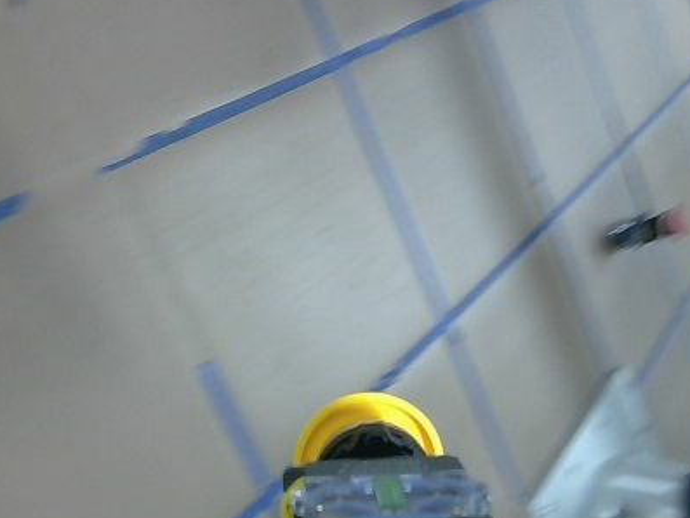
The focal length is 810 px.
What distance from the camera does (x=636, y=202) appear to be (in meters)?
1.074

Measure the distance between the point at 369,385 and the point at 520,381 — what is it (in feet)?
0.724

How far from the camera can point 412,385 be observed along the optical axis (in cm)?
66.7

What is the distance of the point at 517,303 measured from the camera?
810mm

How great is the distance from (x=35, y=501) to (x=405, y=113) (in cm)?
46.5

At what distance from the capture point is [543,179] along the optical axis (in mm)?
901

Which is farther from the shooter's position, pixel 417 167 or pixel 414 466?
pixel 417 167

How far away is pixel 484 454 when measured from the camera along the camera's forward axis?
0.719m

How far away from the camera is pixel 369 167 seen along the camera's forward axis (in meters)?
0.682

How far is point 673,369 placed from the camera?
1.062 m

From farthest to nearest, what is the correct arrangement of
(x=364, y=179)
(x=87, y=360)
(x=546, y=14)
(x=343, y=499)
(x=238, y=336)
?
(x=546, y=14) → (x=364, y=179) → (x=238, y=336) → (x=87, y=360) → (x=343, y=499)

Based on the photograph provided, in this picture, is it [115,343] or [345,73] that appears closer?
[115,343]

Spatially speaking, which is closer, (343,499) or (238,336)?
(343,499)

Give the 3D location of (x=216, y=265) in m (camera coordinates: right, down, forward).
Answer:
(-0.087, 0.004, 0.542)

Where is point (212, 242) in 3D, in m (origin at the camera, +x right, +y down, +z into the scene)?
(-0.089, -0.011, 0.544)

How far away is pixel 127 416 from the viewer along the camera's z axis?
469 millimetres

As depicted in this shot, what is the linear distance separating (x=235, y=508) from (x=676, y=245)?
848 millimetres

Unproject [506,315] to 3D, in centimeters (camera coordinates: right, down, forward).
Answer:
(15.9, 5.6, 79.3)

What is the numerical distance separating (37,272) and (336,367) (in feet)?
0.788

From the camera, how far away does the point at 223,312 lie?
21.16 inches

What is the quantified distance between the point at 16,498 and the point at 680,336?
929 millimetres

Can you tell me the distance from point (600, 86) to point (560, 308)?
34.3 centimetres

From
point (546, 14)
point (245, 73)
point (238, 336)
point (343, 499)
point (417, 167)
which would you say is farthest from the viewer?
point (546, 14)
